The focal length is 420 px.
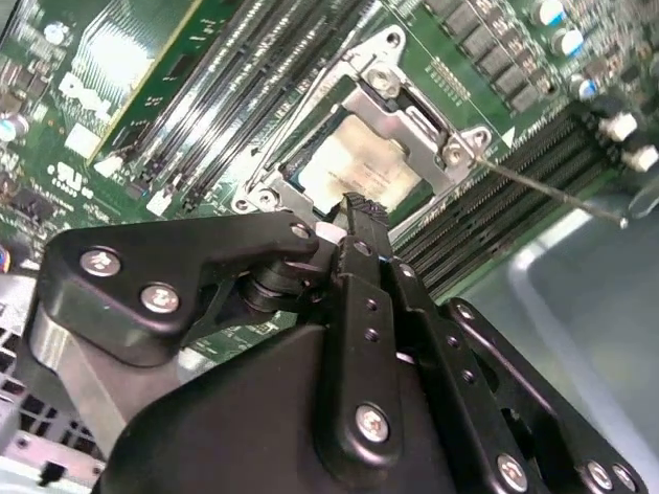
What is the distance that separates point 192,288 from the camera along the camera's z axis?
0.245 feet

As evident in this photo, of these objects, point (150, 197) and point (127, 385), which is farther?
point (150, 197)

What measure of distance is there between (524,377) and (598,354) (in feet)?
0.263

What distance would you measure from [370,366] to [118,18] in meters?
0.154

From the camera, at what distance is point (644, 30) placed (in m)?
0.157

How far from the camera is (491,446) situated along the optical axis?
0.068m

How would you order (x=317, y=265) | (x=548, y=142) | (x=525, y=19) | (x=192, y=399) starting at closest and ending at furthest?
(x=192, y=399) < (x=317, y=265) < (x=525, y=19) < (x=548, y=142)

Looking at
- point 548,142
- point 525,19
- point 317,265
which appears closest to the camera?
point 317,265

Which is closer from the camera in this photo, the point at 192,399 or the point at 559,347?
the point at 192,399

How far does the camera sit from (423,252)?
207 mm

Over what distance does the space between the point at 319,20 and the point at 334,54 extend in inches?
0.51

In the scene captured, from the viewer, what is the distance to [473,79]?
16.5 cm

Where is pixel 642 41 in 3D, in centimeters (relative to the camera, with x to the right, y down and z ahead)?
(12.2, -8.0, 15.9)

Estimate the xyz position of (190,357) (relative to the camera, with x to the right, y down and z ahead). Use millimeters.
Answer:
(-88, 70, 264)

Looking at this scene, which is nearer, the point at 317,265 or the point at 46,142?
the point at 317,265

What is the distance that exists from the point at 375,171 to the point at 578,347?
108 millimetres

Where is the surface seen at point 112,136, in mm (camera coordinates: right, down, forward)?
(-74, -38, 140)

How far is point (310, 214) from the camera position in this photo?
0.188 metres

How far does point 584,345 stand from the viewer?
0.535 feet

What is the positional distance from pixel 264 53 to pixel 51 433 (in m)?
0.185

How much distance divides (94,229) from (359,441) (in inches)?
2.27

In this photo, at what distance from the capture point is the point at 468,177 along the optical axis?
187 millimetres

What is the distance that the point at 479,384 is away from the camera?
83 mm
